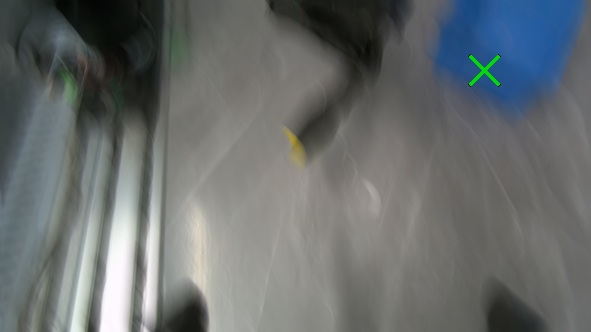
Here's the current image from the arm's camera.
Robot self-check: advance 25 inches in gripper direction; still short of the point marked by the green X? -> No.
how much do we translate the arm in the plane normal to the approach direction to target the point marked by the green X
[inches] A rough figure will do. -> 7 inches right and 0 inches up to line up with the point marked by the green X.
